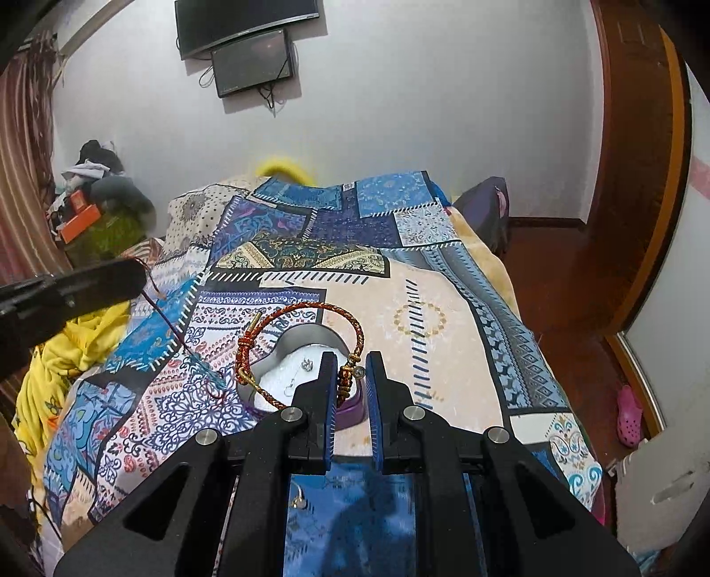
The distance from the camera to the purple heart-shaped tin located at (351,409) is 0.182 meters.
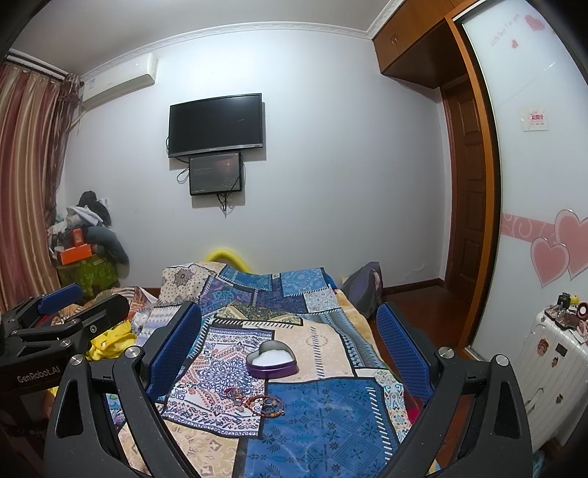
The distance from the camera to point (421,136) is 1.641 meters.
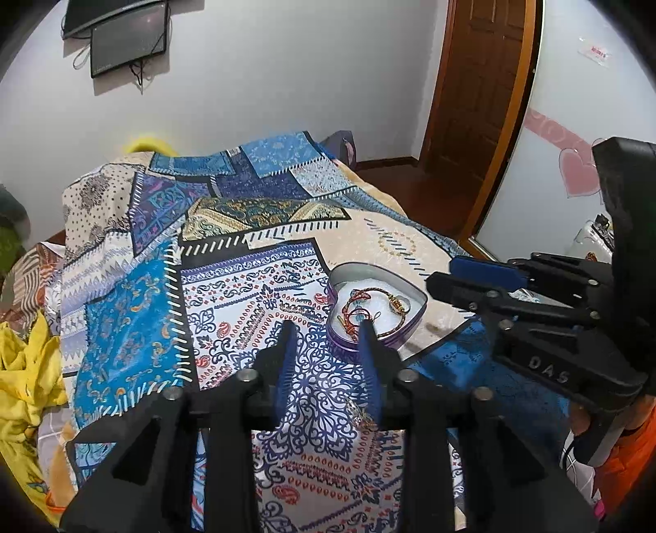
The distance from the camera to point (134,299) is 0.209 meters.
